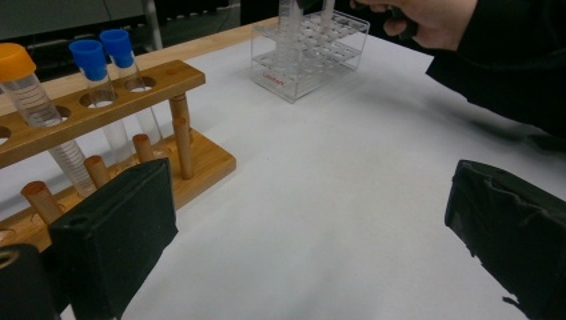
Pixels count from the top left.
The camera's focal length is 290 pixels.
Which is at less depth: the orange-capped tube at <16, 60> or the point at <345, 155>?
The orange-capped tube at <16, 60>

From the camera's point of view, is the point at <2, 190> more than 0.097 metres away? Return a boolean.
True

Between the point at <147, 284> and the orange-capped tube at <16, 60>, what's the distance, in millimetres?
147 millimetres

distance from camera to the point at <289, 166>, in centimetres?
28.5 centimetres

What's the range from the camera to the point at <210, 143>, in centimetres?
27.6 centimetres

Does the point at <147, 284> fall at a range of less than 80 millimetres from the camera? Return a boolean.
False

